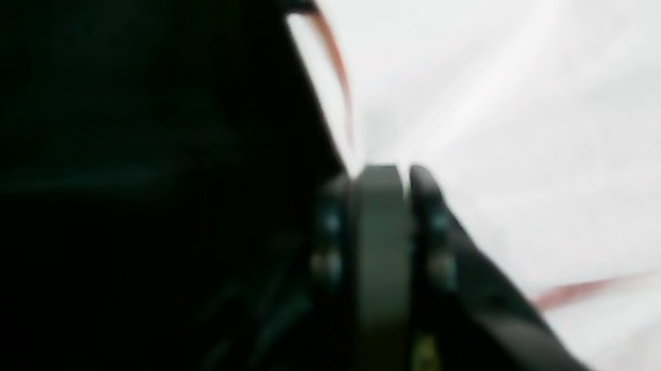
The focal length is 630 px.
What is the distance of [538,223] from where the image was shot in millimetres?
144

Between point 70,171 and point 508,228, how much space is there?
11.6cm

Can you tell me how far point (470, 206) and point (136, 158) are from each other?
89 mm

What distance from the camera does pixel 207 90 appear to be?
17.0cm

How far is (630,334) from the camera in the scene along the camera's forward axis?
15.2cm

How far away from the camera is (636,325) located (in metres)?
0.15

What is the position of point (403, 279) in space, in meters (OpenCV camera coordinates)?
(0.011, 0.015, 0.095)

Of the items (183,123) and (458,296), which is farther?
(183,123)

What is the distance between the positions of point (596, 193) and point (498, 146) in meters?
0.03

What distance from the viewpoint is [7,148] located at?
178 mm

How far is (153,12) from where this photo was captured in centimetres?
16.9

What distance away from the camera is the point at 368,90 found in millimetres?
148

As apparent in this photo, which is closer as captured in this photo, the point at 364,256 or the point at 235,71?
the point at 364,256

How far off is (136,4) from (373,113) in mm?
70

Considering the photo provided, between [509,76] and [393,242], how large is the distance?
6.7 centimetres

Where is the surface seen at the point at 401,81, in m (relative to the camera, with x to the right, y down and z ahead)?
(0.017, -0.024, 0.147)

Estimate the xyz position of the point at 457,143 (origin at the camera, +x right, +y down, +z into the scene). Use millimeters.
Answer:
(30, -10, 148)

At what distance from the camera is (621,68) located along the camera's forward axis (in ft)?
0.47

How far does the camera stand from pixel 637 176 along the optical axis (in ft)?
0.47

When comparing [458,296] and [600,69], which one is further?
[600,69]
